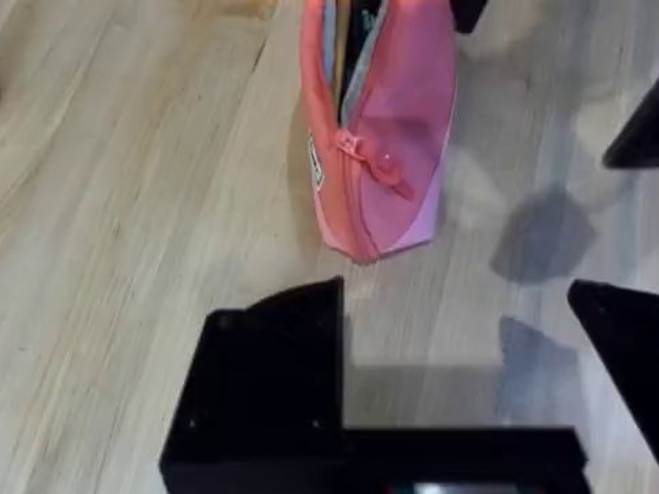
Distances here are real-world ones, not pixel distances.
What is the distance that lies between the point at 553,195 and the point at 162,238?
0.28 m

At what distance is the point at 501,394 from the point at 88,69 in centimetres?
40.3

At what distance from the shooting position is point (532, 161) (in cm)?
35.6

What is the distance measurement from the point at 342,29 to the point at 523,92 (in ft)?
0.48

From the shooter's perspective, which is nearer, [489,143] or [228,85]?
[489,143]

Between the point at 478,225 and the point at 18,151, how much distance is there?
0.36 metres

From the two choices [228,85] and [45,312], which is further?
[228,85]

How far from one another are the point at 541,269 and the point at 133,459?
0.964 feet

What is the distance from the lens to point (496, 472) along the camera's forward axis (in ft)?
0.27

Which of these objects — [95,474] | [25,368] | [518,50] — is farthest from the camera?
[518,50]

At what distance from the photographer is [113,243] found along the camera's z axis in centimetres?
36.9

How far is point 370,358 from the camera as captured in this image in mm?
326

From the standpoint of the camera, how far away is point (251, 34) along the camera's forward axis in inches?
16.26

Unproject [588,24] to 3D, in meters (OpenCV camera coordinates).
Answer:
(0.202, -0.174, 0.386)

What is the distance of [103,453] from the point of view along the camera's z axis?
1.068 feet

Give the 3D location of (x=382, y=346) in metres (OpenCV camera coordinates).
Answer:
(0.035, 0.066, 0.328)

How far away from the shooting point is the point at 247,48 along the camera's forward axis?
40.9cm

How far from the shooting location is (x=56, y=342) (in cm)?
35.1

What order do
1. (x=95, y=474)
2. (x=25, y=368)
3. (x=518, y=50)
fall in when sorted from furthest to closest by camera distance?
(x=518, y=50)
(x=25, y=368)
(x=95, y=474)

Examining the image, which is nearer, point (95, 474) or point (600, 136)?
point (95, 474)

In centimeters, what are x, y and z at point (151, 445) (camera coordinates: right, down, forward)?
(-11.4, 12.8, 32.4)

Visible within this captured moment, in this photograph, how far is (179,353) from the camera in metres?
0.34

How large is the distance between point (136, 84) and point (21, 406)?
0.830 ft
